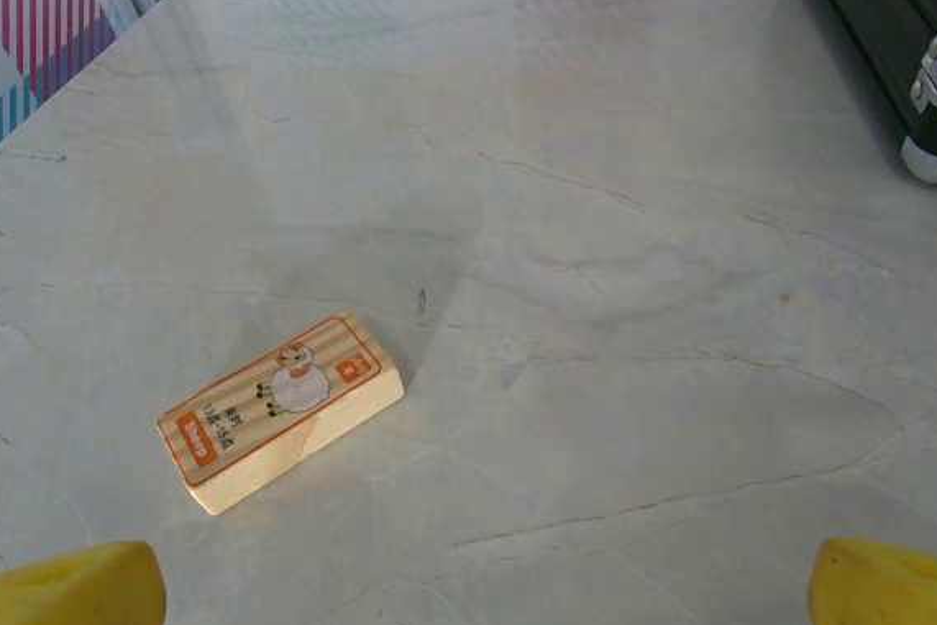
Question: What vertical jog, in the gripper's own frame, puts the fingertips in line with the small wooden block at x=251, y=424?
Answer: Move the gripper 20 millimeters down.

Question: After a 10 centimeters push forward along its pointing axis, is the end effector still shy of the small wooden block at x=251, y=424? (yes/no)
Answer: no

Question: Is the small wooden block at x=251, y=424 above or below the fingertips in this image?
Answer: In the image, the small wooden block at x=251, y=424 is above the fingertips.

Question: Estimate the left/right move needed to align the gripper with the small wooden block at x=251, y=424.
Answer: Probably 58 millimeters to the left.

